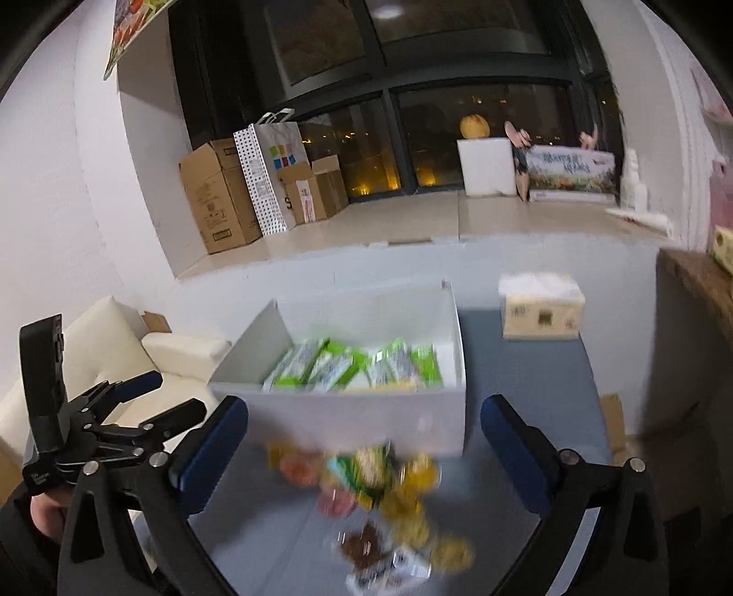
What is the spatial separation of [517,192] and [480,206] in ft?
0.640

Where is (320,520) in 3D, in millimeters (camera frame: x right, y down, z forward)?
(-44, 217, 242)

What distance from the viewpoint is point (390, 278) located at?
1.896 feet

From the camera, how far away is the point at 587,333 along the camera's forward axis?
1.579 ft

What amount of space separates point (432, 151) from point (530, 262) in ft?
2.150

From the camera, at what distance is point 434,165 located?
2.971 ft

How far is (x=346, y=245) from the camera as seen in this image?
58.8cm

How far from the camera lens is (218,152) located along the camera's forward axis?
2.343 feet

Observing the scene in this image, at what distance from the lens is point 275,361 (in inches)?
17.42

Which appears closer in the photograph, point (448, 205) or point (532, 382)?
point (532, 382)

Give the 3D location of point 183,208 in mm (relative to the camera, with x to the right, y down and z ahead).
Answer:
(-658, -401, 833)

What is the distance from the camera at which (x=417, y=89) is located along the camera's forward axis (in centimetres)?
74.4

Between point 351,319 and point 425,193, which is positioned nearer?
point 351,319

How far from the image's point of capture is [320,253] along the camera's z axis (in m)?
0.602

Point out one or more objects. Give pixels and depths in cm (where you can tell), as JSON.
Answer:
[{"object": "tissue box", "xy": [541, 305], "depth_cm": 35.3}, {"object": "table", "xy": [527, 367], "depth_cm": 35.1}, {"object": "window ledge", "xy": [390, 220]}, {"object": "white block", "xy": [488, 168], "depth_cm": 68.4}, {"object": "dotted paper bag", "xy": [268, 170], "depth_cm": 79.6}, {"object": "round yellow fruit", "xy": [474, 126], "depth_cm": 65.7}]

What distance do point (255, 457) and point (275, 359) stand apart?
167mm

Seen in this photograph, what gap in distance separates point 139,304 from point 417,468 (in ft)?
4.574

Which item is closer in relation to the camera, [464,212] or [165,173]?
[464,212]
